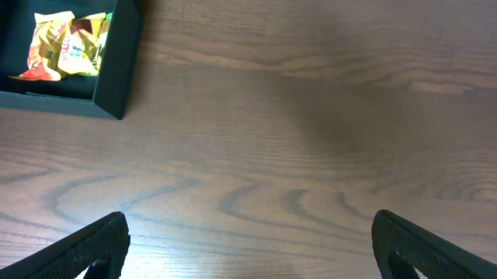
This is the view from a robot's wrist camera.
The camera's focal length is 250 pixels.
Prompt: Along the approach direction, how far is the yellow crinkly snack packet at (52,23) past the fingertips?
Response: 0.308m

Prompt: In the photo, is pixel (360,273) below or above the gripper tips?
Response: below

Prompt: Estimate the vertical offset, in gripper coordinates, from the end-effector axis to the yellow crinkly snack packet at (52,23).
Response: up: 0.073m

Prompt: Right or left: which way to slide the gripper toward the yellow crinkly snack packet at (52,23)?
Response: left

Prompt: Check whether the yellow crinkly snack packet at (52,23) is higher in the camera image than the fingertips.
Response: yes

